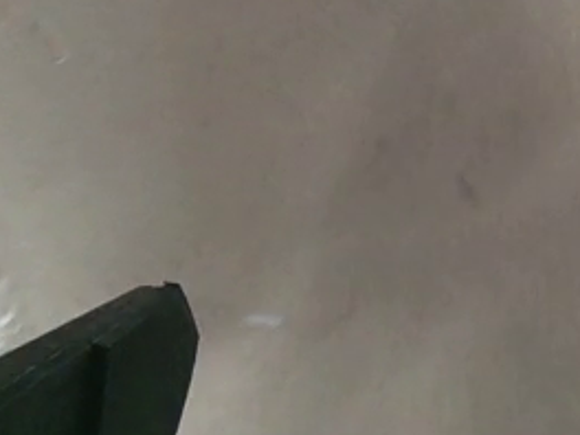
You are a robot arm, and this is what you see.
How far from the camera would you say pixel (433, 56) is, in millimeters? 206 mm
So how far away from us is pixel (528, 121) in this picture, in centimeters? 20.9 cm
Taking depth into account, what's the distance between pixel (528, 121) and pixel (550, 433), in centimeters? 7.4 cm
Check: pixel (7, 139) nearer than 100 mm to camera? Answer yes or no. no
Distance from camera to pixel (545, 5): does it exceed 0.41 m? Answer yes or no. no
